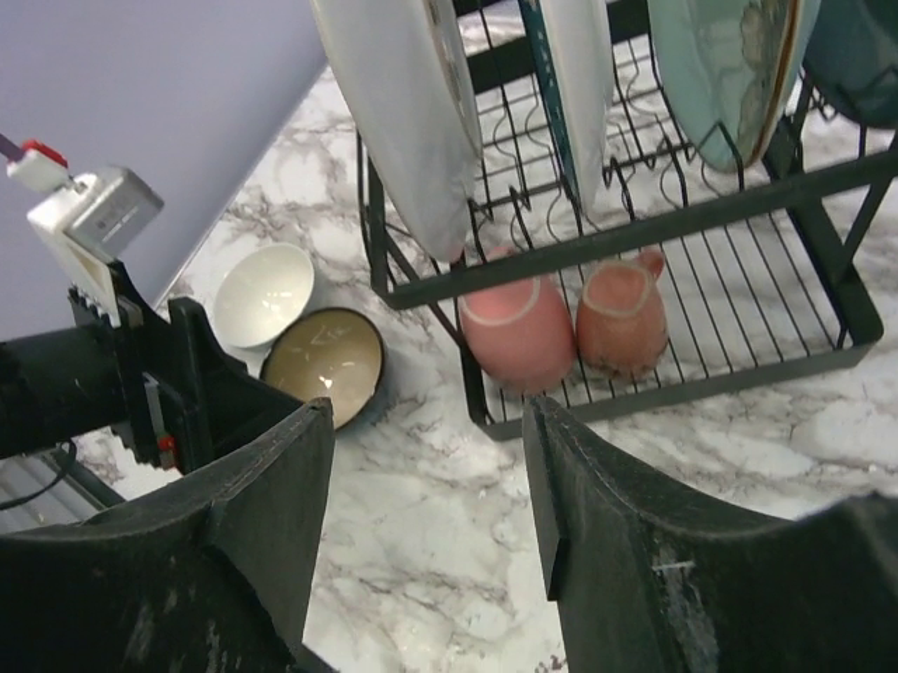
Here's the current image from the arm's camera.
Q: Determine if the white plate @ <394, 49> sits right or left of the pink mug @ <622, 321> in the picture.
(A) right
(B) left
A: B
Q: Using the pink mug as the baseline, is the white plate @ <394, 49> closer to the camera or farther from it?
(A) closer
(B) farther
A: A
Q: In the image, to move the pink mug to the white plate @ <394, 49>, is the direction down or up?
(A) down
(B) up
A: B
